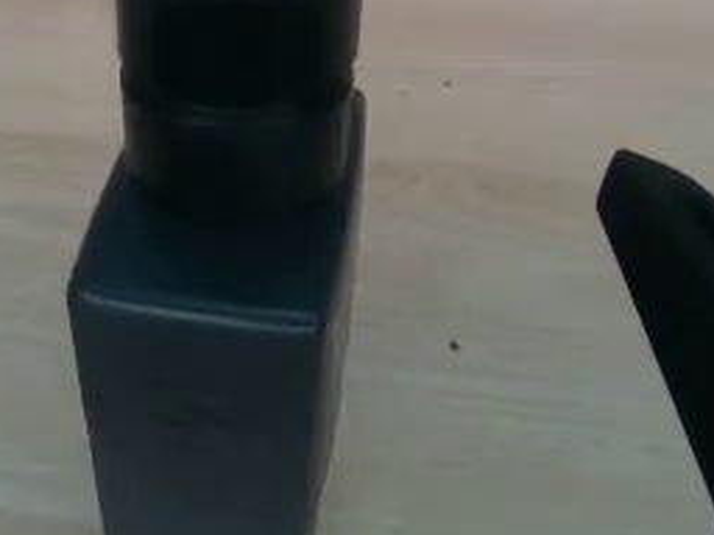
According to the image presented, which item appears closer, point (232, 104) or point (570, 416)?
point (232, 104)

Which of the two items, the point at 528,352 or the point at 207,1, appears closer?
the point at 207,1

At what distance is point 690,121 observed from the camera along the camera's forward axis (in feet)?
1.138

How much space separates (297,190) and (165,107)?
0.070 ft

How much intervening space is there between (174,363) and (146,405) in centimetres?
1.1

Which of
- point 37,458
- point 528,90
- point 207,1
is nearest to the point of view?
point 207,1

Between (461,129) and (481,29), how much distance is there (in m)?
0.066

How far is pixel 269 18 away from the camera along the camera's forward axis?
102mm

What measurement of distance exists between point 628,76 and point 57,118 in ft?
0.706

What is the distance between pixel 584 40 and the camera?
377 millimetres

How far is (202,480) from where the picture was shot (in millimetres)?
139

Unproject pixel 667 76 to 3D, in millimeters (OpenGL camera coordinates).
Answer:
(113, 72, -364)

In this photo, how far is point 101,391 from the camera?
12.6 centimetres

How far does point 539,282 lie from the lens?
285 millimetres

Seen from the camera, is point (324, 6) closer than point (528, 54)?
Yes

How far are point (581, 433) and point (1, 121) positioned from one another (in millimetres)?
225

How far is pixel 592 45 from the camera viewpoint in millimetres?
374

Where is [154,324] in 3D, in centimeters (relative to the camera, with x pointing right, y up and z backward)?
(-2.6, -0.8, -11.5)

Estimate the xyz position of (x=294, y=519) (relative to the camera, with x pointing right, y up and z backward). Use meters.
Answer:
(-0.010, -0.039, -0.144)

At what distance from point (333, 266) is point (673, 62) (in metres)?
0.288

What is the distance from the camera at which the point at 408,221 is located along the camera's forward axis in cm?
30.0

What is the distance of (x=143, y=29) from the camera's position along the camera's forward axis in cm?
10.4

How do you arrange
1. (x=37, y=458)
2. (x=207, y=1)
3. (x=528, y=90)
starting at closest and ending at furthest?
(x=207, y=1) → (x=37, y=458) → (x=528, y=90)
